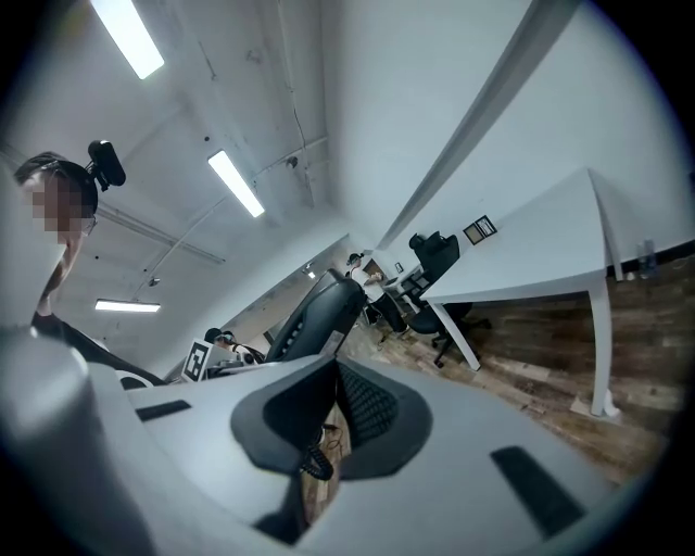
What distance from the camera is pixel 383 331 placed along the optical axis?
10.292ft

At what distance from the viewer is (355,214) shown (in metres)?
2.970

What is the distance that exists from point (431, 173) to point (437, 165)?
10.2cm

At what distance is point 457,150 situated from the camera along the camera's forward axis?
3.030 ft

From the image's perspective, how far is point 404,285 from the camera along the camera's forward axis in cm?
236.0

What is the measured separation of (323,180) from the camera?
2.830 meters

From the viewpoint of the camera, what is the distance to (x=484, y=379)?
0.778m

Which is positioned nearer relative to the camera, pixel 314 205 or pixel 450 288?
pixel 450 288

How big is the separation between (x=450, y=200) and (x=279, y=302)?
13.826ft

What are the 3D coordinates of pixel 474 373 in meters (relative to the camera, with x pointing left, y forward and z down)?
(-0.914, 0.893, 0.678)

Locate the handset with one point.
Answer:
[313,315]

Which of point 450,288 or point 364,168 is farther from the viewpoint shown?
point 364,168

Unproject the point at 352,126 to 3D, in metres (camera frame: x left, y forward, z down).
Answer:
(-0.081, 1.438, -1.666)

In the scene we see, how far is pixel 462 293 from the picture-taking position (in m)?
0.641

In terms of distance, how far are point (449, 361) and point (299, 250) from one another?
310.7cm

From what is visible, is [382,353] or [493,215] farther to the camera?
[382,353]

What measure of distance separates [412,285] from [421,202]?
1.151 meters

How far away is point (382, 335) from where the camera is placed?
3.014m
